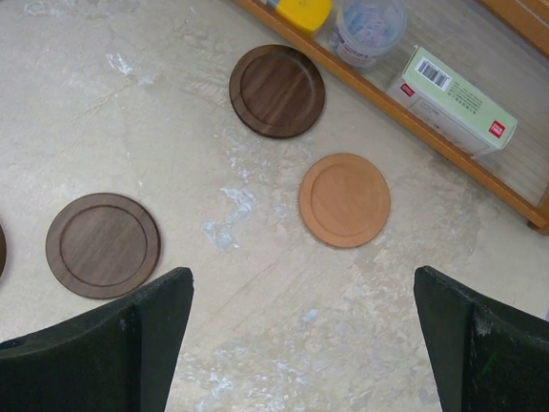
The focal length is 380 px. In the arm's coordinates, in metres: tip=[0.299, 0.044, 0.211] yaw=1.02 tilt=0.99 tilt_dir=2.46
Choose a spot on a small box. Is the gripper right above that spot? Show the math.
Small box: pixel (429, 88)
Spot straight below the gripper: (264, 269)
Error right in the picture ≈ 0.137 m
Error up in the picture ≈ 0.156 m
Picture right, in the arm's axes = (cos(yaw), sin(yaw)) = (cos(1.02), sin(1.02)) = (0.523, 0.852)
Picture up, in the arm's axes = (-sin(yaw), cos(yaw)) = (-0.852, 0.523)
Move = error right × picture right + error up × picture up = 0.137 × (0.523, 0.852) + 0.156 × (-0.852, 0.523) = (-0.061, 0.198) m
Target = tip + move = (0.299, 0.044) + (-0.061, 0.198) = (0.238, 0.242) m
Length of the move = √((-0.061)² + 0.198²) = 0.207 m
Lined up (within 0.02 m)? 0.207 ≥ 0.02, so no
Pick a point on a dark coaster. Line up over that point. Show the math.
Dark coaster: pixel (276, 88)
Spot straight below the gripper: (264, 269)
Error right in the picture ≈ 0.010 m
Error up in the picture ≈ 0.169 m
Picture right, in the arm's axes = (cos(yaw), sin(yaw)) = (cos(1.02), sin(1.02)) = (0.523, 0.852)
Picture up, in the arm's axes = (-sin(yaw), cos(yaw)) = (-0.852, 0.523)
Move = error right × picture right + error up × picture up = 0.010 × (0.523, 0.852) + 0.169 × (-0.852, 0.523) = (-0.139, 0.097) m
Target = tip + move = (0.299, 0.044) + (-0.139, 0.097) = (0.160, 0.141) m
Length of the move = √((-0.139)² + 0.097²) = 0.169 m
Lined up before moving (within 0.02 m)? 0.169 ≥ 0.02, so no
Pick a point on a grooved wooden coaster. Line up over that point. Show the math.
Grooved wooden coaster: pixel (103, 243)
Spot straight below the gripper: (264, 269)
Error right in the picture ≈ -0.137 m
Error up in the picture ≈ 0.023 m
Picture right, in the arm's axes = (cos(yaw), sin(yaw)) = (cos(1.02), sin(1.02)) = (0.523, 0.852)
Picture up, in the arm's axes = (-sin(yaw), cos(yaw)) = (-0.852, 0.523)
Move = error right × picture right + error up × picture up = -0.137 × (0.523, 0.852) + 0.023 × (-0.852, 0.523) = (-0.091, -0.105) m
Target = tip + move = (0.299, 0.044) + (-0.091, -0.105) = (0.208, -0.061) m
Length of the move = √((-0.091)² + (-0.105)²) = 0.139 m
Lined up before moving (within 0.02 m)? 0.139 ≥ 0.02, so no
